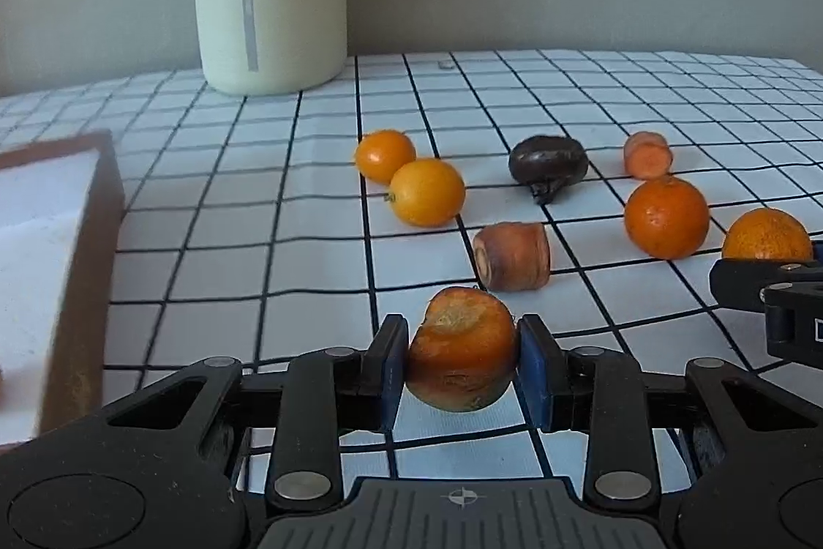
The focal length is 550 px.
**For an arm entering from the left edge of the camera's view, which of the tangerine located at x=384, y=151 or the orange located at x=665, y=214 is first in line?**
the tangerine

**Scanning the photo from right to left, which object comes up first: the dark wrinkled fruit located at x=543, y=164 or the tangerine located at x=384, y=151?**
the dark wrinkled fruit

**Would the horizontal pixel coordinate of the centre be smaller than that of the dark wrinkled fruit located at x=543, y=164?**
yes

